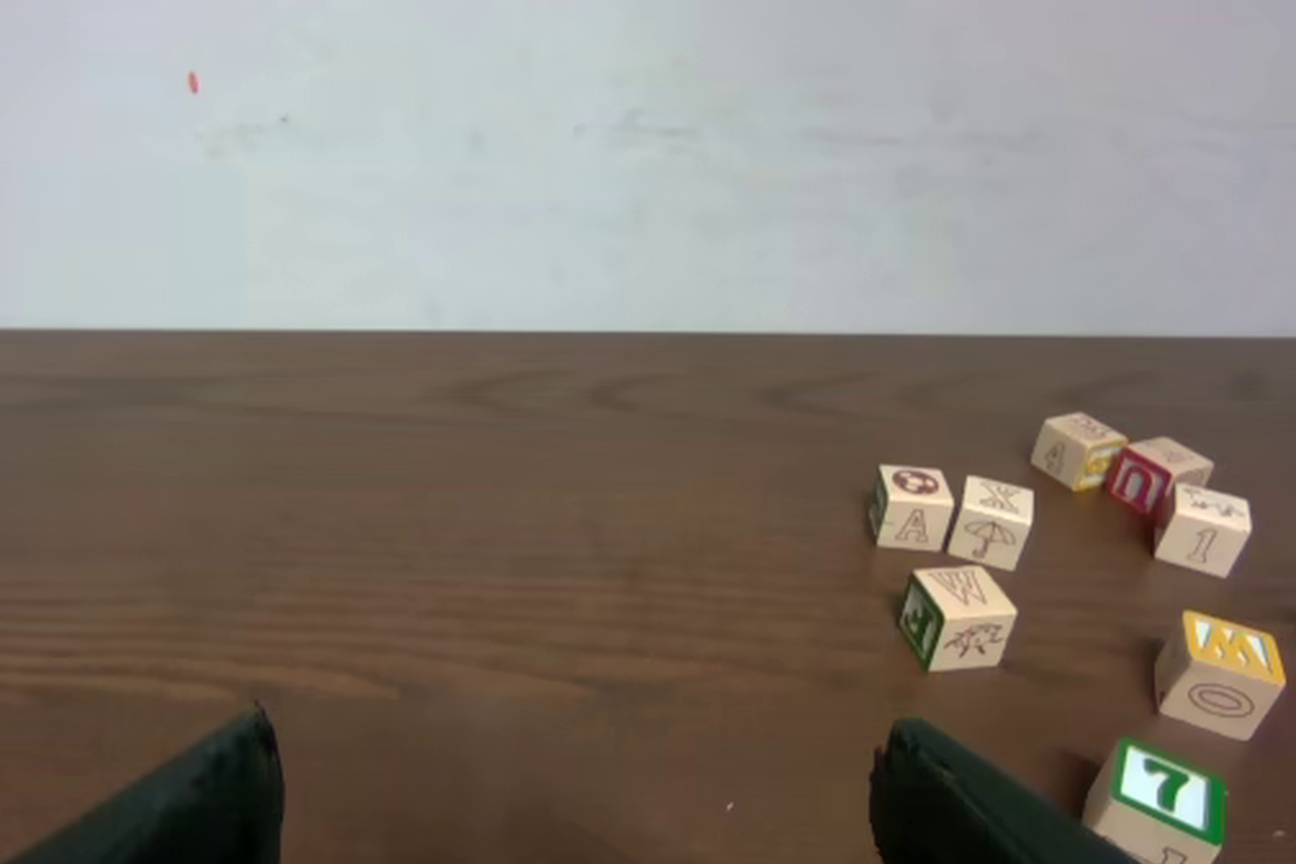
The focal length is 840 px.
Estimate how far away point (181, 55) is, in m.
0.510
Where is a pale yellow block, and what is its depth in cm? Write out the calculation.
Location: (1222, 680)
Edge pixels: (1203, 727), (1237, 625)
Size in pixels = sqrt((1237 - 1203)**2 + (727 - 625)**2) = 108 px
Physical size ~ 4.1 cm
Distance = focal length * physical size / size in pixels = 840 * 4.1 / 108 = 31.9 cm
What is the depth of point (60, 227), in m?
0.563
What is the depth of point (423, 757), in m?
0.296
